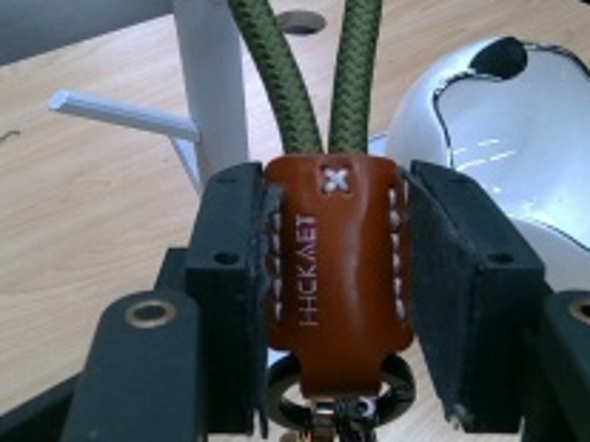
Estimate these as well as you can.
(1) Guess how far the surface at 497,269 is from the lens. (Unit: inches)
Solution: 3
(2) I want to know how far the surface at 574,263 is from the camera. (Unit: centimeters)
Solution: 27
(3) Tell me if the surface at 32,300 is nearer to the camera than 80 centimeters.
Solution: yes
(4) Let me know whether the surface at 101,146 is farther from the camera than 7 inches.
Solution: yes
